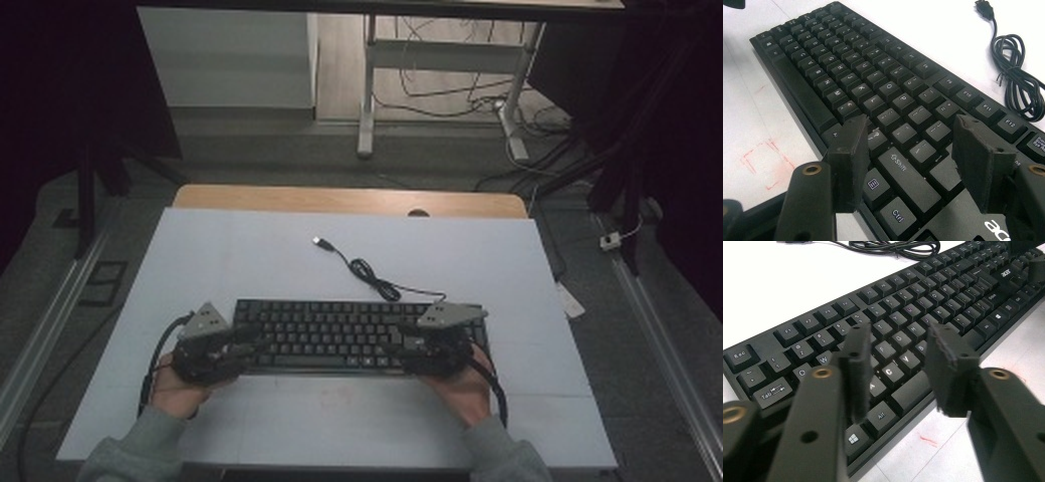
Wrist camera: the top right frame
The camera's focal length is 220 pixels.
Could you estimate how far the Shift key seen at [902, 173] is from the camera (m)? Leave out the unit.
0.137
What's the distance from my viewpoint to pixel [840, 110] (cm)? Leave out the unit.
17.4
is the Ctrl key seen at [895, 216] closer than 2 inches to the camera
No.
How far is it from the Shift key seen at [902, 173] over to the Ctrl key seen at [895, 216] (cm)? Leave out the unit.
2.6
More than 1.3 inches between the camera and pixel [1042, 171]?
Yes.
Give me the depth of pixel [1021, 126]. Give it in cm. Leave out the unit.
14.6
